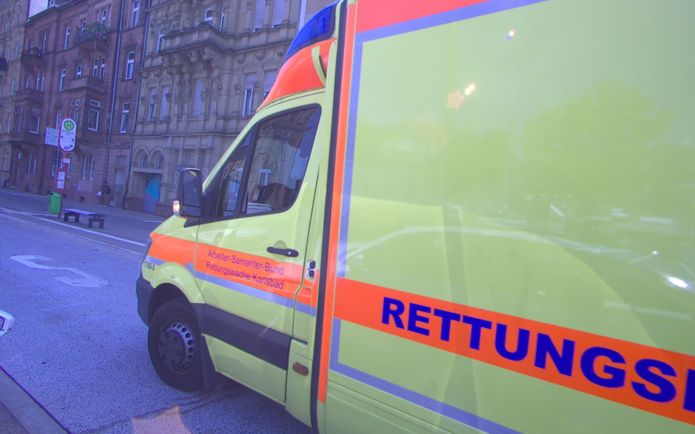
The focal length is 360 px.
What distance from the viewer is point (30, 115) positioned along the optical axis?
31096 mm

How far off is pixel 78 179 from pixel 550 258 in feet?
112

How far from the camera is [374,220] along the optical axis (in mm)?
1749

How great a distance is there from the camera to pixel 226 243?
2403mm

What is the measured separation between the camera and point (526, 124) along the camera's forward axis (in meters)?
1.39

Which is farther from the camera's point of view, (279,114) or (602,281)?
(279,114)

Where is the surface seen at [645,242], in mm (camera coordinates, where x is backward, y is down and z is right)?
(-1036, 44, 861)

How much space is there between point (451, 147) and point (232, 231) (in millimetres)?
1597

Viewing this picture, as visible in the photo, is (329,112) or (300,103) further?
(300,103)

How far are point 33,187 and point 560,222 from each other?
4191 centimetres

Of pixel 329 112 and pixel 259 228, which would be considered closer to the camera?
pixel 329 112

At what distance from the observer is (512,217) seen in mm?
1191

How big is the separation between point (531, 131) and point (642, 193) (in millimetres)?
353

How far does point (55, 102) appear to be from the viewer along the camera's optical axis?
30940 mm

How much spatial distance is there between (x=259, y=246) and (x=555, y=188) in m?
1.64

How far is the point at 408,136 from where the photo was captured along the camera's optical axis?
56.6 inches

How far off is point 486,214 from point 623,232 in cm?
50

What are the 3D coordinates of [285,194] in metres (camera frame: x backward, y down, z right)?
(-2.09, -0.19, -0.37)

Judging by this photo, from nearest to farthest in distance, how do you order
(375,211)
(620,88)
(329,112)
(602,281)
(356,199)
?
(620,88) → (602,281) → (375,211) → (356,199) → (329,112)

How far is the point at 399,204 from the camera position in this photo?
1.44 meters

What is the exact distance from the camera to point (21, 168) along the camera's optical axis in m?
33.5

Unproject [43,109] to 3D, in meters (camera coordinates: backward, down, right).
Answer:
(-31.51, -9.97, -26.99)

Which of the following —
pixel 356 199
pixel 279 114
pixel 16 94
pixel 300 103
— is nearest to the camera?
pixel 356 199
